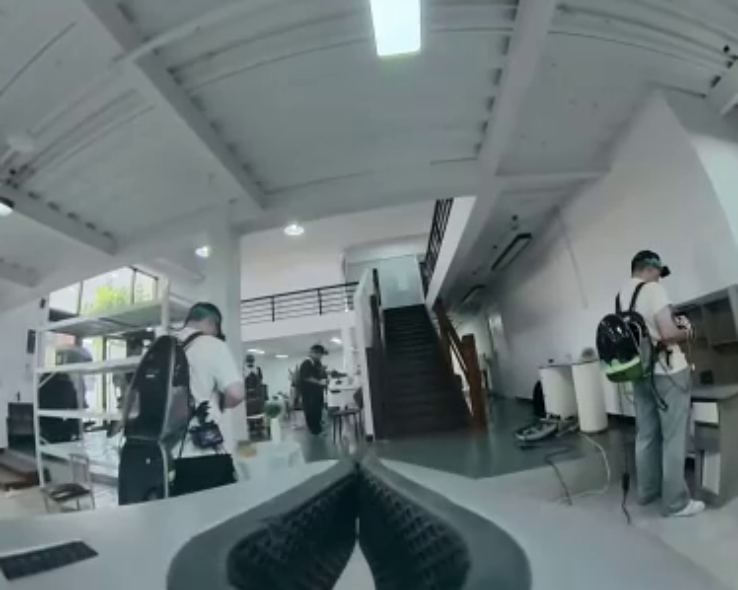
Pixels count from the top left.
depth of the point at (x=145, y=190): 241 centimeters
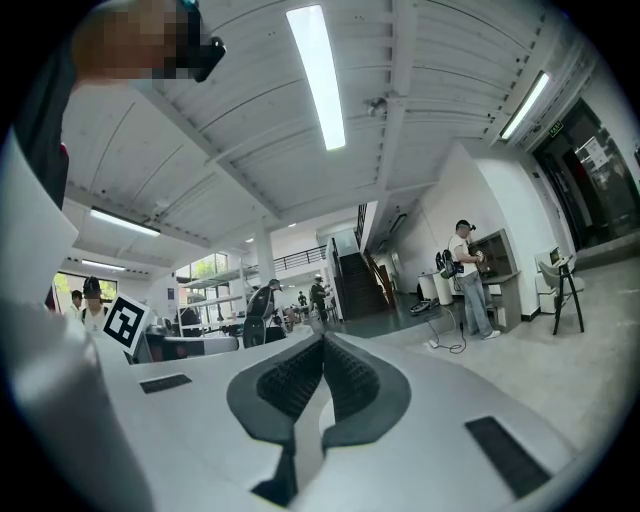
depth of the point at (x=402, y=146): 197 centimeters
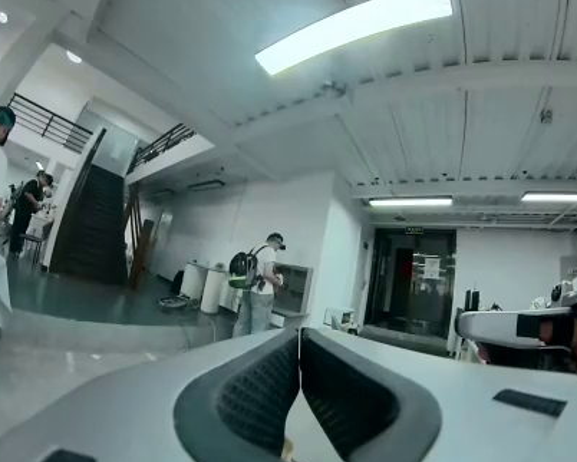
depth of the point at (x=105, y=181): 580 centimeters
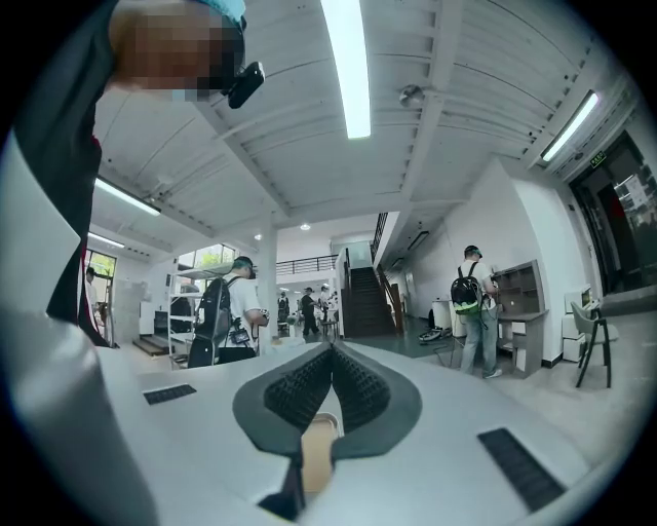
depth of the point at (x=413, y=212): 327 centimeters
